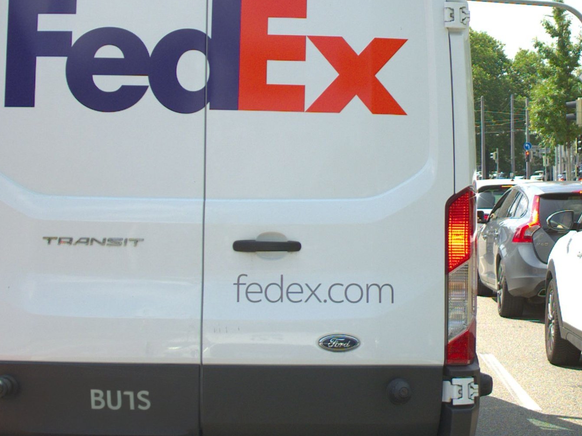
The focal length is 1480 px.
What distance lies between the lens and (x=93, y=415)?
5181 millimetres

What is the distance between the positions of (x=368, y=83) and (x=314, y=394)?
3.61 ft

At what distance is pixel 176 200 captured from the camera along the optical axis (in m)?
5.18

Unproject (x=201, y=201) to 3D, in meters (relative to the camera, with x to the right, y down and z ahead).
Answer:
(-0.32, -0.06, 5.30)

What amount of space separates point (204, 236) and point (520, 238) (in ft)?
34.2

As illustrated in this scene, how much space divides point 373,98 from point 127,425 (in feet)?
4.65

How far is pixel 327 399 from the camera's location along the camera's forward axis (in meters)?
5.11

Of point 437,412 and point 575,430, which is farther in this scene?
point 575,430

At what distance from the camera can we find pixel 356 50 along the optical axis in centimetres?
524

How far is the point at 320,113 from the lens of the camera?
204 inches

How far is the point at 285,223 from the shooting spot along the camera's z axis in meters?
5.16

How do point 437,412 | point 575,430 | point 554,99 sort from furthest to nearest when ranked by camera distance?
point 554,99
point 575,430
point 437,412

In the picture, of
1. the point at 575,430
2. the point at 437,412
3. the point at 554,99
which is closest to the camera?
the point at 437,412

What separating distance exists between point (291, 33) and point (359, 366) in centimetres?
118

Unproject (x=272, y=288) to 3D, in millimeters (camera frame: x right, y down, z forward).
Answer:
(-63, 241, 5122)

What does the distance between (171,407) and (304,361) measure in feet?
1.61

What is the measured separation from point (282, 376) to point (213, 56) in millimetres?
1141

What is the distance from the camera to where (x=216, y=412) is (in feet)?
16.9

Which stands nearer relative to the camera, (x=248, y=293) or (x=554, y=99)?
(x=248, y=293)

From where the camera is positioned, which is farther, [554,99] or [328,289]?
[554,99]

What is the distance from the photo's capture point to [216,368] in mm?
5143

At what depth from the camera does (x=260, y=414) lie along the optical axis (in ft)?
16.8

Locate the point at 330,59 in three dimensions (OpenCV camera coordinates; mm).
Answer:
(139, -554, 5207)
